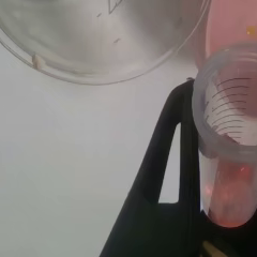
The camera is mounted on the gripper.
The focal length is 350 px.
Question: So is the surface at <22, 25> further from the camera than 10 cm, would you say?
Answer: Yes

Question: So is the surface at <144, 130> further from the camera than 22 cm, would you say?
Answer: Yes

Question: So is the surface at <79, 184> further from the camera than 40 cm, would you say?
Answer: No

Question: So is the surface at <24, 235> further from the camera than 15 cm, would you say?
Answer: Yes

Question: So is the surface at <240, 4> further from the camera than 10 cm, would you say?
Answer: Yes

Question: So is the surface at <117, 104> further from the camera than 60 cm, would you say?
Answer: No

